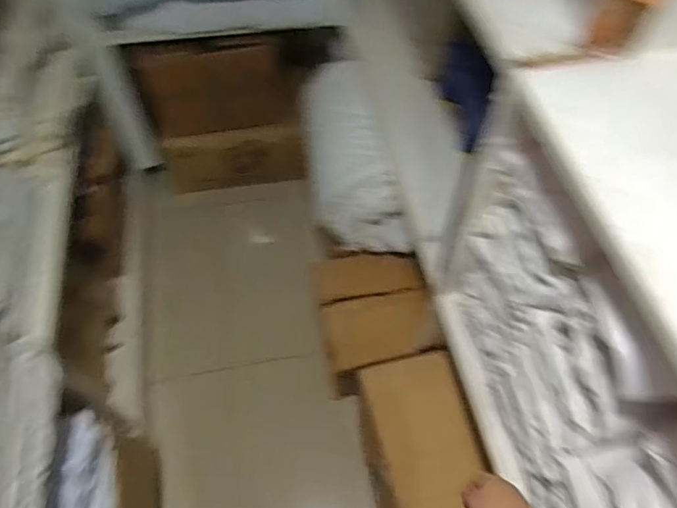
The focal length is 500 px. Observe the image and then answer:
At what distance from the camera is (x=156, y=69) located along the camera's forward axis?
1468mm

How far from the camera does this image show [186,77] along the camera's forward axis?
4.946 feet

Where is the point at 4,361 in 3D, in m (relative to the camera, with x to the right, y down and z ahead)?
(-0.471, 0.152, 0.724)

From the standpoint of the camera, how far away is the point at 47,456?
75.5cm

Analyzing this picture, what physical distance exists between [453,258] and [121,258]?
1.07m

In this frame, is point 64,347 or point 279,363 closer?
point 64,347

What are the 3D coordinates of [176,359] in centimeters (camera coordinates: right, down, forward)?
(-44.7, 29.3, 140.5)

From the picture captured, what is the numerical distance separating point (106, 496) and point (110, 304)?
22.54 inches

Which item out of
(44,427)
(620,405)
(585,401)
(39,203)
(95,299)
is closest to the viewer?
(620,405)

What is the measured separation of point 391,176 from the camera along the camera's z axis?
1.16m

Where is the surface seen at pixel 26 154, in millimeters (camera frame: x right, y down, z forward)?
(-620, -197, 1020)

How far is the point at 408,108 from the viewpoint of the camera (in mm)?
1306

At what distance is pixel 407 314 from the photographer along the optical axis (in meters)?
1.28

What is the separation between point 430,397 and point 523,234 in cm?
48.8

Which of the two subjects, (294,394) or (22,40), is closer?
(22,40)

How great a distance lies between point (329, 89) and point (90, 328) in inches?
35.46

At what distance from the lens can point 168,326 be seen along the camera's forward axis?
4.717 feet

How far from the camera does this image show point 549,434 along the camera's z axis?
650mm

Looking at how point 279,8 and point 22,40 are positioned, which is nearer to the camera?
point 22,40

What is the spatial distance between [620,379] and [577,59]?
1.093ft

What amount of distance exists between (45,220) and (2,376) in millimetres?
370

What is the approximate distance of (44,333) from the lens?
2.918 ft

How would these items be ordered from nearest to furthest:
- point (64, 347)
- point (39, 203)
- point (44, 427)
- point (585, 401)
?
point (585, 401), point (44, 427), point (39, 203), point (64, 347)
